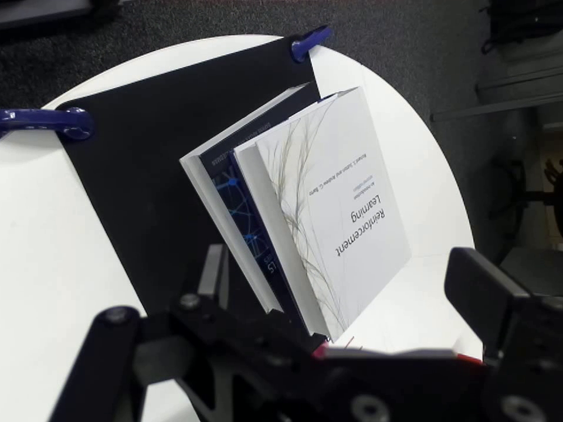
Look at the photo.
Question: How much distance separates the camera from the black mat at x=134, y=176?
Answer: Looks like 16.2 inches.

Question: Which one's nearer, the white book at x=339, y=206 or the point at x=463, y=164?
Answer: the white book at x=339, y=206

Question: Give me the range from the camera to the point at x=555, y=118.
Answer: Depth: 138.3 inches.

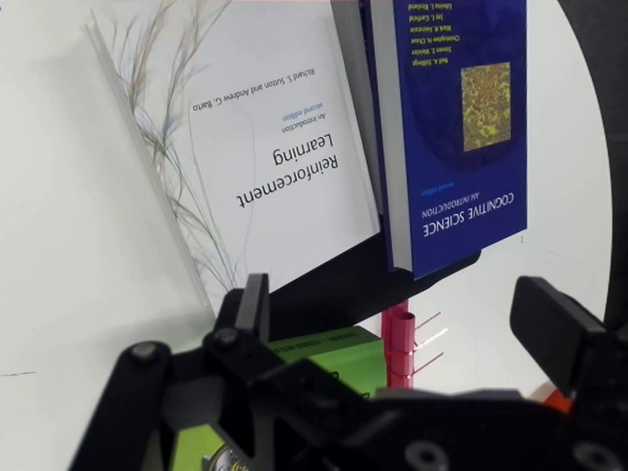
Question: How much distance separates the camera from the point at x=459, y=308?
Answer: Looks like 24.2 inches.

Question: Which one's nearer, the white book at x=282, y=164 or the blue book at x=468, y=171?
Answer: the white book

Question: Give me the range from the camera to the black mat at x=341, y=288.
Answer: Depth: 18.7 inches.

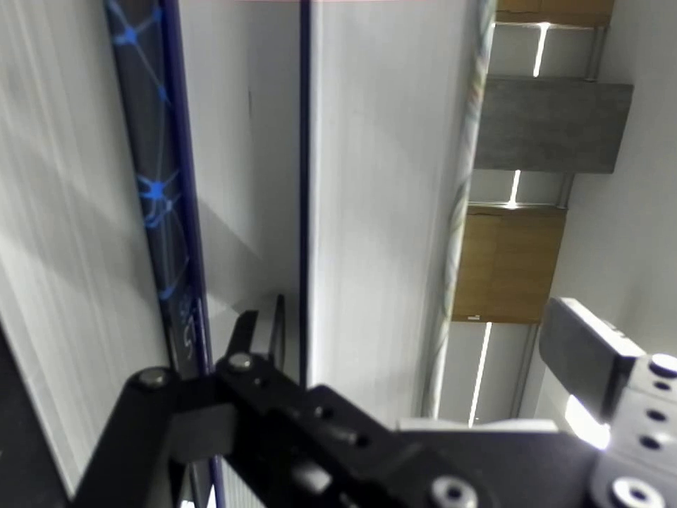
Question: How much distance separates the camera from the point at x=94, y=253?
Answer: Looks like 4.8 inches.

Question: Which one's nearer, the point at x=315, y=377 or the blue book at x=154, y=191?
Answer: the blue book at x=154, y=191

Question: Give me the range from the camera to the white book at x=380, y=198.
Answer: Depth: 4.9 inches.

